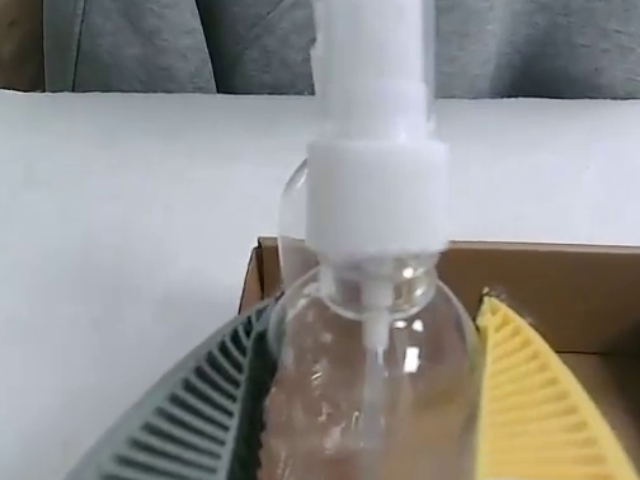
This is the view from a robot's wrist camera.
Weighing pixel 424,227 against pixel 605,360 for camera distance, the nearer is pixel 424,227.
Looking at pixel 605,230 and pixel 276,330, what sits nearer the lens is pixel 276,330.
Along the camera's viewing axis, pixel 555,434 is 9 centimeters out.
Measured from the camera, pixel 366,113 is 10 centimeters away.
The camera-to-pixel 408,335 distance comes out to 10 centimeters.
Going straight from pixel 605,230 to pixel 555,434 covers 23 centimeters.
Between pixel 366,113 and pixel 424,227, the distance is 2 centimeters.
